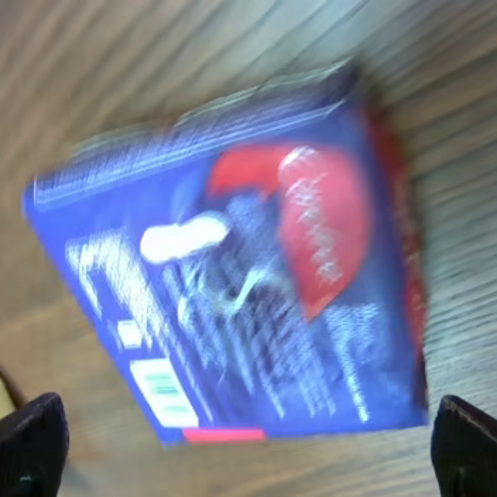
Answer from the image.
what depth is the packet at 225,228 at
Report lengths in meters. Number only.
=> 0.139
How far does the packet at 225,228 sit to either side of the jaws, in meters? Number only. Use signs: + is left.
=> 0.007
Report the packet at 225,228's offset above or below the gripper's aim line in the tool frame. Report lengths in meters. Number only. Count down as positive.
=> -0.020
